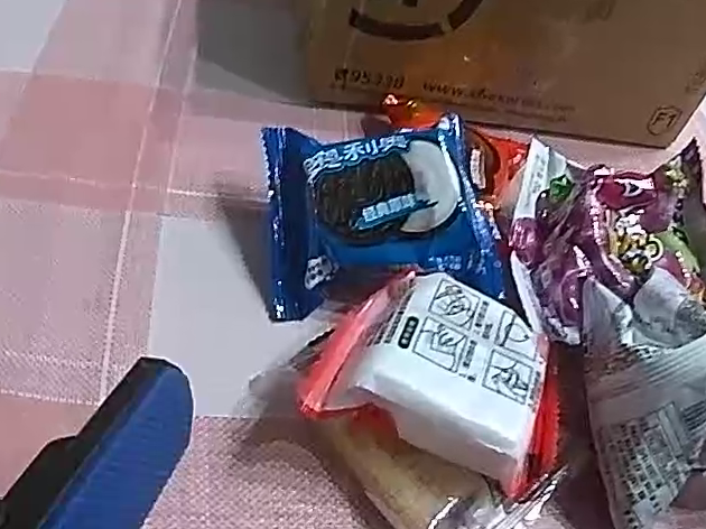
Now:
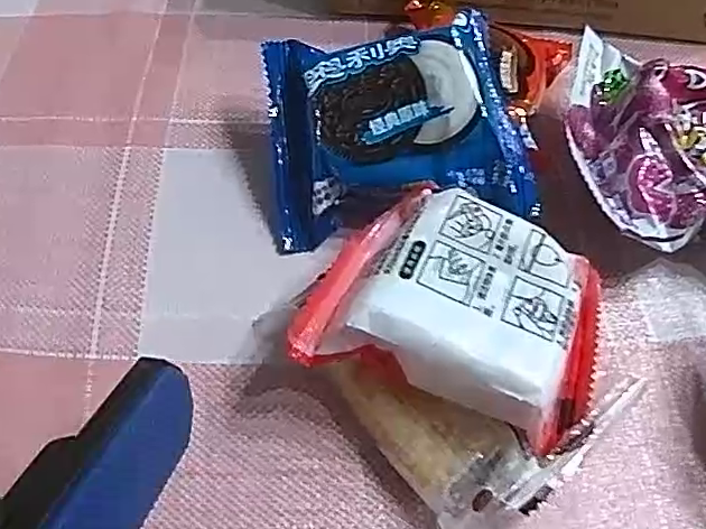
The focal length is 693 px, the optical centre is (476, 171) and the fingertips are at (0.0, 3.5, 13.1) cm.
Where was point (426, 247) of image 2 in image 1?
[418, 322]
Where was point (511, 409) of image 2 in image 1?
[489, 461]
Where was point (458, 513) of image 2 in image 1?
out of view
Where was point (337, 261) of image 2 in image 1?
[333, 330]
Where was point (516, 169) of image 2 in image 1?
[487, 257]
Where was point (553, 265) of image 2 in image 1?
[522, 341]
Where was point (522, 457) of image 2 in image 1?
[491, 505]
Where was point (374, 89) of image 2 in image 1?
[368, 180]
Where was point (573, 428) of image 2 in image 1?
[537, 480]
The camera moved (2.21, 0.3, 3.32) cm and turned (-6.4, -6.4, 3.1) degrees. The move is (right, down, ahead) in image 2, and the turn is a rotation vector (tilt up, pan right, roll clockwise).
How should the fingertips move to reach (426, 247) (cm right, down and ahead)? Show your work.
Match in image 1: (418, 322)
Lens distortion: small
Corrected for the turn = (418, 322) rotated by (6.4, 6.4, -3.1) degrees = (502, 243)
Shift in x = 502 - 426 = 76 px
Pixels from centre = 502 - 476 = 26 px
Depth = (focal length * move right - pixels from centre * move ahead) / shift = (693 * 2.21 - 26 * 3.32) / 76 = (1531.53 - 86.32) / 76 = 1445.21 / 76 = 19.0 cm
Right of the camera = (x - centre x) * depth / focal length = (426 - 476) * 19.0 / 693 = -1.4 cm
Down from the camera = (y - centre y) * depth / focal length = (247 - 171) * 19.0 / 693 = 2.1 cm
From the fingertips = (right, down, depth) - fingertips = (-1.4, 2.1, 19.0) - (0.0, 3.5, 13.1) = (-1.4, -1.4, 5.9) cm
If I closed now, would that point be between the fingertips? no
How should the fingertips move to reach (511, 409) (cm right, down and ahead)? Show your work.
Match in image 1: (489, 461)
Lens distortion: significant, but it mostly cancels in the depth
Corrected for the turn = (489, 461) rotated by (6.4, 6.4, -3.1) degrees = (578, 373)
Shift in x = 578 - 511 = 67 px
Pixels from centre = 578 - 476 = 102 px
Depth = (focal length * move right - pixels from centre * move ahead) / shift = (693 * 2.21 - 102 * 3.32) / 67 = (1531.53 - 338.64) / 67 = 1192.89 / 67 = 17.8 cm
Right of the camera: about 0.9 cm
Down from the camera: about 6.4 cm
From the fingertips = (right, down, depth) - fingertips = (0.9, 6.4, 17.8) - (0.0, 3.5, 13.1) = (0.9, 2.9, 4.7) cm
If I closed now, would that point be between the fingertips? no
